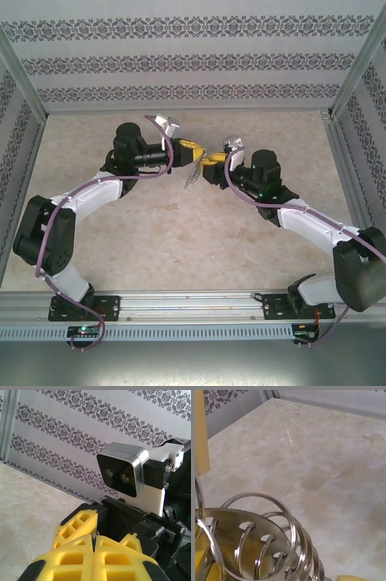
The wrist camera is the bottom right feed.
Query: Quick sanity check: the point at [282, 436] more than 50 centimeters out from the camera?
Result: Yes.
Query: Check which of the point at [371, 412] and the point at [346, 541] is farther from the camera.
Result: The point at [371, 412].
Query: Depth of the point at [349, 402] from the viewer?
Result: 66.4 centimeters.
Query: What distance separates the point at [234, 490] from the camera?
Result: 53.8 centimeters.
